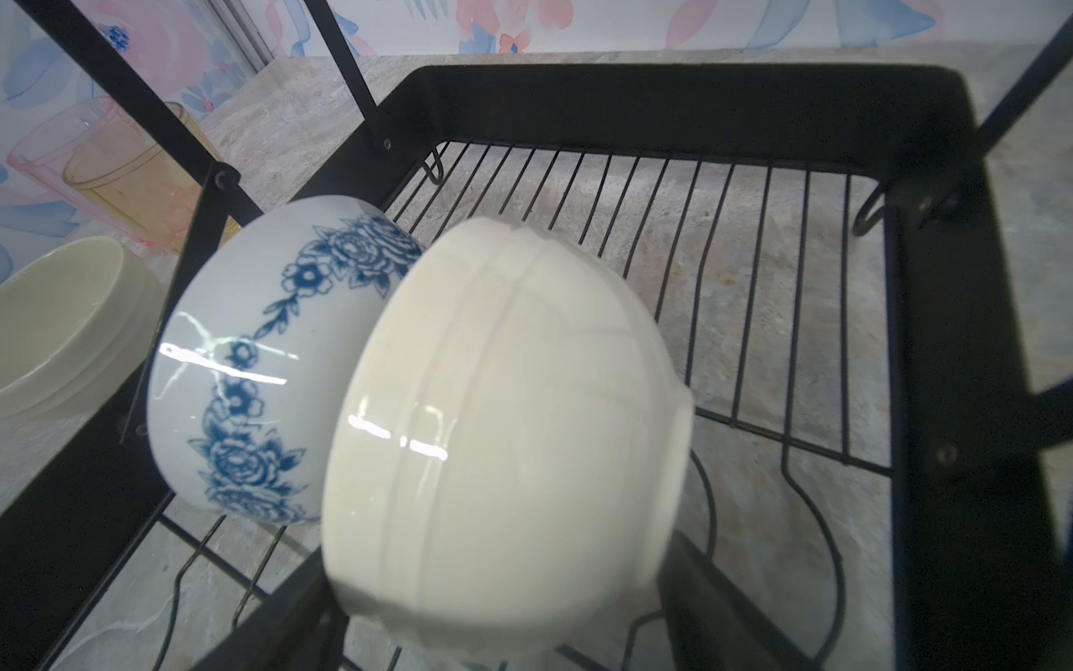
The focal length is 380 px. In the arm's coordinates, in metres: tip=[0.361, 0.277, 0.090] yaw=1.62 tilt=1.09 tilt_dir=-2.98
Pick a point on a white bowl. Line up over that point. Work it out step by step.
White bowl: pixel (504, 419)
Where the gripper would land: (502, 550)
Offset right in the image ≈ 0.010 m
Offset up in the image ≈ 0.015 m
Image right, in the arm's axes = (cos(yaw), sin(yaw)) = (cos(1.62), sin(1.62)) = (-0.049, 0.999)
Image up, in the arm's axes = (-sin(yaw), cos(yaw)) = (-0.999, -0.049)
Move = offset right × image right + offset up × image up = 0.010 × (-0.049, 0.999) + 0.015 × (-0.999, -0.049) = (-0.015, 0.009) m
Target = tip + move = (0.361, 0.277) + (-0.015, 0.009) = (0.346, 0.286) m
Length of the move = √((-0.015)² + 0.009²) = 0.017 m
Lined up before the move (within 0.02 m)? 0.017 < 0.02, so yes
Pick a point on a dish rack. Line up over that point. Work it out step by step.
Dish rack: pixel (929, 290)
Where the gripper would land: (502, 550)
Offset right in the image ≈ 0.154 m
Offset up in the image ≈ 0.079 m
Image right, in the arm's axes = (cos(yaw), sin(yaw)) = (cos(1.62), sin(1.62)) = (-0.049, 0.999)
Image up, in the arm's axes = (-sin(yaw), cos(yaw)) = (-0.999, -0.049)
Move = offset right × image right + offset up × image up = 0.154 × (-0.049, 0.999) + 0.079 × (-0.999, -0.049) = (-0.086, 0.150) m
Target = tip + move = (0.361, 0.277) + (-0.086, 0.150) = (0.275, 0.427) m
Length of the move = √((-0.086)² + 0.150²) = 0.173 m
Lined up before the move (within 0.02 m)? 0.173 ≥ 0.02, so no
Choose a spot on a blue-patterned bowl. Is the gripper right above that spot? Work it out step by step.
Blue-patterned bowl: pixel (249, 378)
Where the gripper would land: (502, 550)
Offset right in the image ≈ -0.056 m
Offset up in the image ≈ 0.033 m
Image right, in the arm's axes = (cos(yaw), sin(yaw)) = (cos(1.62), sin(1.62)) = (-0.049, 0.999)
Image up, in the arm's axes = (-sin(yaw), cos(yaw)) = (-0.999, -0.049)
Move = offset right × image right + offset up × image up = -0.056 × (-0.049, 0.999) + 0.033 × (-0.999, -0.049) = (-0.030, -0.058) m
Target = tip + move = (0.361, 0.277) + (-0.030, -0.058) = (0.331, 0.219) m
Length of the move = √((-0.030)² + (-0.058)²) = 0.065 m
Lined up (within 0.02 m)? 0.065 ≥ 0.02, so no
